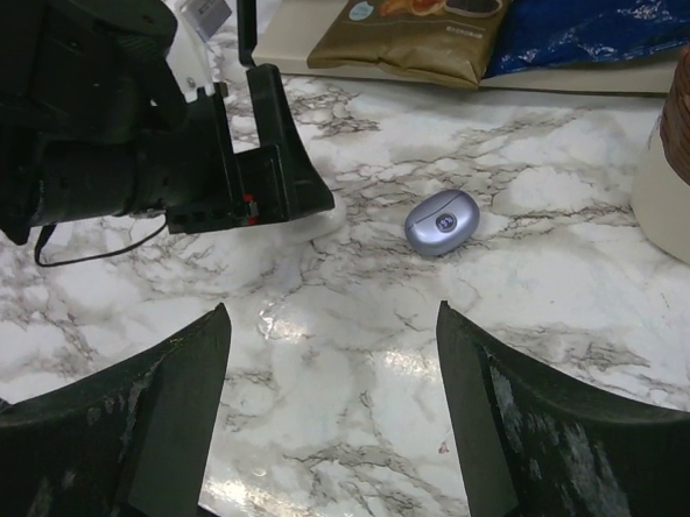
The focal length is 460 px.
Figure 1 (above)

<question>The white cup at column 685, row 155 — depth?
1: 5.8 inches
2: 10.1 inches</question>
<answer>2</answer>
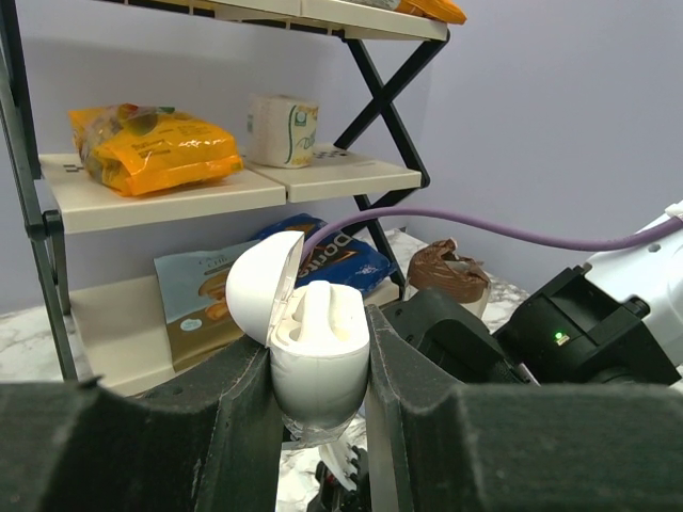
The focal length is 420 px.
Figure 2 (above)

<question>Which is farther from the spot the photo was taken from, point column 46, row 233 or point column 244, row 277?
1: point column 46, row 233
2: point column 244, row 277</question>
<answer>1</answer>
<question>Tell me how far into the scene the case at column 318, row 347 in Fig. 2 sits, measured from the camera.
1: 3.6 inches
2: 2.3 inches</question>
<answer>1</answer>
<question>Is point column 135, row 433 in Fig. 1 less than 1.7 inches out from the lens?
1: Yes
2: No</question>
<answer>2</answer>
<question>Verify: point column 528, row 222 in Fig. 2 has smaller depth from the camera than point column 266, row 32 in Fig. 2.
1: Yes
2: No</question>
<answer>2</answer>
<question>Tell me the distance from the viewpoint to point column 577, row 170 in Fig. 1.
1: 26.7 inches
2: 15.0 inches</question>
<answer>2</answer>
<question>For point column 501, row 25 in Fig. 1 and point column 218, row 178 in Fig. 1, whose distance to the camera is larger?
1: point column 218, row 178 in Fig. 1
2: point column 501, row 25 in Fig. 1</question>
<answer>2</answer>
